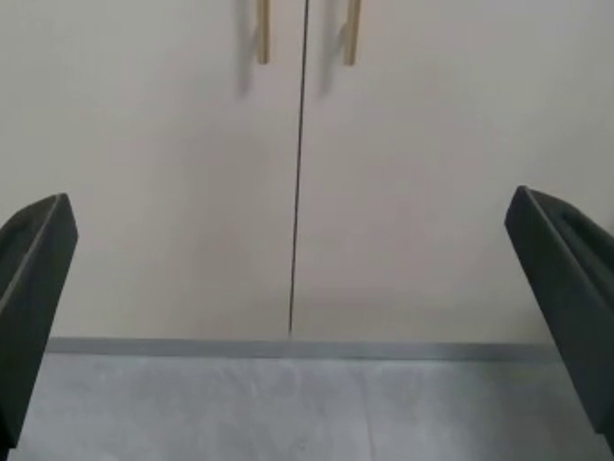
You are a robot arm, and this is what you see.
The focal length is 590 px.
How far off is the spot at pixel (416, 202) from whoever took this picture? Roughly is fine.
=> Approx. 67 cm.
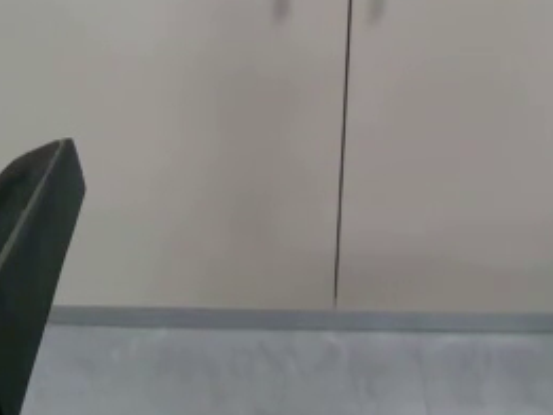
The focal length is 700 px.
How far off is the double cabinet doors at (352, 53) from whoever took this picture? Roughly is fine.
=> Approx. 58 cm.
